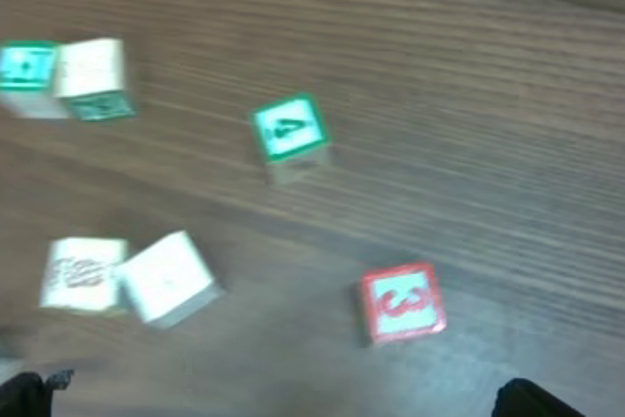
<question>If this photo were rotated a quarter turn counterclockwise, would the red-marked cube at 405,313 end up above or below the pale wooden cube at 170,281?</question>
<answer>above</answer>
<question>Were the wrist camera rolled upside down about its lens axis, would the green-lettered cube at 290,129 show up to the left or right of the pale wooden cube at 170,281?</question>
<answer>left</answer>
<question>If pixels are streamed from the bottom row upward, does the red-marked cube at 405,313 arrive after the green-lettered cube at 290,129?</question>
<answer>no</answer>
<question>Which one, the green-lettered cube at 290,129 or the red-marked cube at 405,313, is not the rightmost of the two?</question>
<answer>the green-lettered cube</answer>
<question>A curtain is lowered over the photo from its top edge. Which of the pale wooden cube at 170,281 or the green-lettered cube at 290,129 gets covered first?</question>
<answer>the green-lettered cube</answer>
